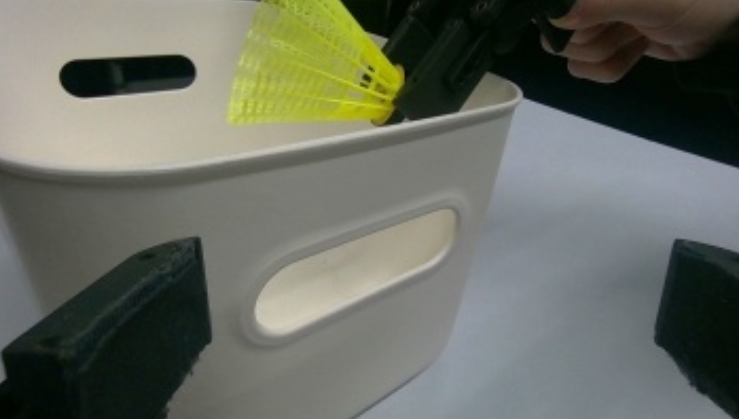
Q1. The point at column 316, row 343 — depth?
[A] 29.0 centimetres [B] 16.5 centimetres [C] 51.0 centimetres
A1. B

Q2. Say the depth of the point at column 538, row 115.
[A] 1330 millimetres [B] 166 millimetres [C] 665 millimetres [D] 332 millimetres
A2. C

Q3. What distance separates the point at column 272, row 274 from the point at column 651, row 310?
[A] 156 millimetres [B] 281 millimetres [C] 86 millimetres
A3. B

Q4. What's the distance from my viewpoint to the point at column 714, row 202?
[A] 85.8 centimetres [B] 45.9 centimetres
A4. B

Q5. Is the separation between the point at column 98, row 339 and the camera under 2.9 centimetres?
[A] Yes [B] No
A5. B

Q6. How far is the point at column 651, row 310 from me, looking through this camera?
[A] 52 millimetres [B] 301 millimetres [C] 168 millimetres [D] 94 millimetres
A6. B

